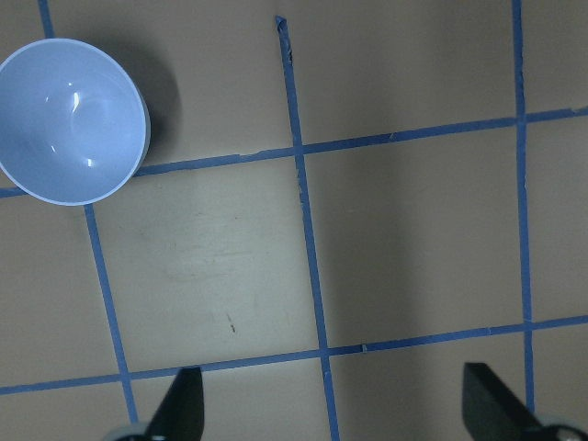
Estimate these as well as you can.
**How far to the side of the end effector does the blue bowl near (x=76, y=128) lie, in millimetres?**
From here, 243 mm to the left.

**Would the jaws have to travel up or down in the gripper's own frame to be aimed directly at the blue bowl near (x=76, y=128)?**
Move the gripper up.

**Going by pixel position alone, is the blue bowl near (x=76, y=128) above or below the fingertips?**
In the photo, the blue bowl near (x=76, y=128) is above the fingertips.

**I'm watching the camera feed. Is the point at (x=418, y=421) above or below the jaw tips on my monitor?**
In the photo, the point at (x=418, y=421) is below the jaw tips.

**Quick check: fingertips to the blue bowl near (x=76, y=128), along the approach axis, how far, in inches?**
The blue bowl near (x=76, y=128): 11.8 in.

